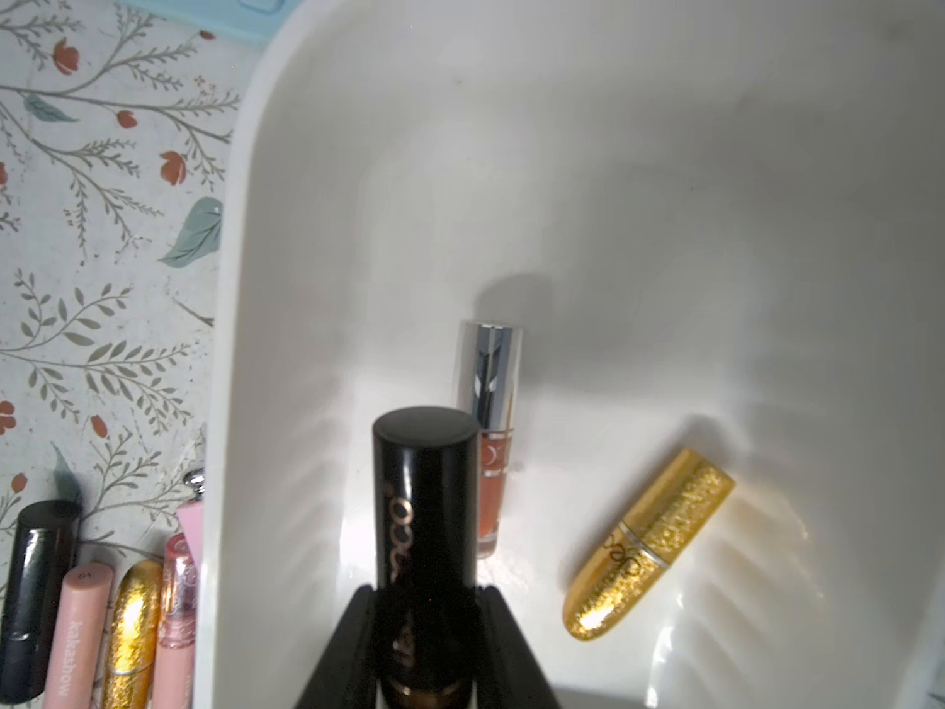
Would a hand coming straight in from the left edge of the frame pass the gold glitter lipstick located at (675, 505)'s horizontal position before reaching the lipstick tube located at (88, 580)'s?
no
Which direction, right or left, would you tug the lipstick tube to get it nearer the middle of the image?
right
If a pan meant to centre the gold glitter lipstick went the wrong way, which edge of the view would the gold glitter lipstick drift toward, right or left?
right
